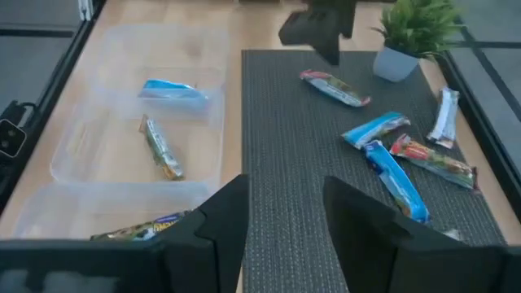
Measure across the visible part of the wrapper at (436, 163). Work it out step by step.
Actual span ≈ 2.9 cm
Edge pixels: (432, 172), (441, 154)
Apparent span = √((441 − 432)² + (172 − 154)²) = 20 px
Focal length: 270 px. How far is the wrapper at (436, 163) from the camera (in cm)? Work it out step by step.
Distance = focal length × actual span ÷ apparent span = 270 × 2.9 ÷ 20 = 39.1 cm
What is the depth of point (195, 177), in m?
0.379
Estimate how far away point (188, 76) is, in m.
0.481
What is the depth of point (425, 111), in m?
0.471
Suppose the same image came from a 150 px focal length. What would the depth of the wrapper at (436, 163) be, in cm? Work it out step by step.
Distance = focal length × actual span ÷ apparent span = 150 × 2.9 ÷ 20 = 21.8 cm
